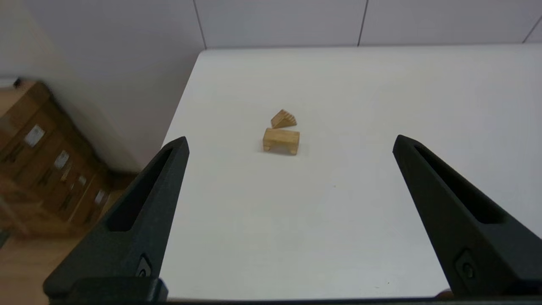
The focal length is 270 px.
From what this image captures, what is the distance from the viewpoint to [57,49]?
29.51 inches

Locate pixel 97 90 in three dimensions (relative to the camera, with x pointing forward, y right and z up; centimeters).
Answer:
(85.7, -56.1, 20.8)

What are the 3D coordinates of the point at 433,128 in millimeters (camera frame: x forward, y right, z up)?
(512, 298, 52)

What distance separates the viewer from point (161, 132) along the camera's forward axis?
3.290ft

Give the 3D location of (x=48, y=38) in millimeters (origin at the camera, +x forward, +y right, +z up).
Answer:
(721, -602, 314)

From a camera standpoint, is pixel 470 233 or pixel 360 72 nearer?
pixel 470 233

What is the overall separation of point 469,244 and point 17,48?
116.7 centimetres

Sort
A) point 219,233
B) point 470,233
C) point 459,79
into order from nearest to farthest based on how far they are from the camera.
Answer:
point 470,233, point 219,233, point 459,79

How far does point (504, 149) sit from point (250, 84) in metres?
0.51

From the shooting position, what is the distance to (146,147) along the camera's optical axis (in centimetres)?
108.0

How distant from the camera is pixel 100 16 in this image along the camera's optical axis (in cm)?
66.7

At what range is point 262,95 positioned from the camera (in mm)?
591

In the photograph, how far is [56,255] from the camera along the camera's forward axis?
1.16 metres

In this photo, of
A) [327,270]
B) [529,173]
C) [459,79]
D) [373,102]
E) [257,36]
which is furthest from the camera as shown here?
[257,36]

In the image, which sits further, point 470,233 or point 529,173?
point 529,173

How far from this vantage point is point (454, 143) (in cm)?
48.9

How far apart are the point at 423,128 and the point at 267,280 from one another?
15.50 inches

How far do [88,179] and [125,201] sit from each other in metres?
1.35

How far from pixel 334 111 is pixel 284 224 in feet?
0.86

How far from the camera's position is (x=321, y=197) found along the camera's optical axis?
43.0 cm

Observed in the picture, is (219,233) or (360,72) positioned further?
(360,72)

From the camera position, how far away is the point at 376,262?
0.37 metres

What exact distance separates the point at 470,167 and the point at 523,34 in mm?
472
